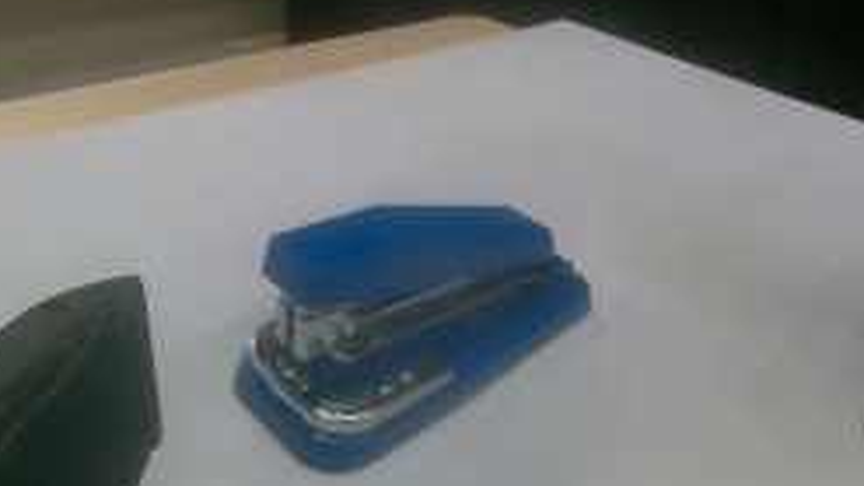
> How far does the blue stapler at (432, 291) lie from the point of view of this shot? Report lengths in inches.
roughly 10 inches
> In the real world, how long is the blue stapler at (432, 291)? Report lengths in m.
roughly 0.12 meters
